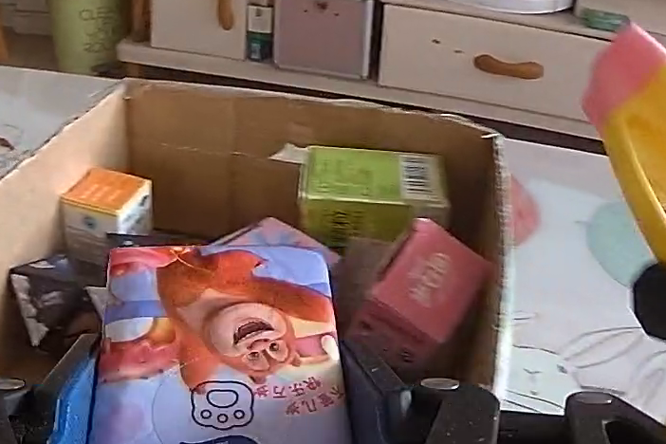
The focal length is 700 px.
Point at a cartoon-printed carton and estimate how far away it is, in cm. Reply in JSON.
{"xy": [222, 434], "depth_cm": 11.5}
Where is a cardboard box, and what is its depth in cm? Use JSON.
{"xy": [354, 211], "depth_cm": 28.6}
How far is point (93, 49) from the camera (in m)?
1.60
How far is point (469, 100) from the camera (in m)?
1.34
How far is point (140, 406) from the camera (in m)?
0.12
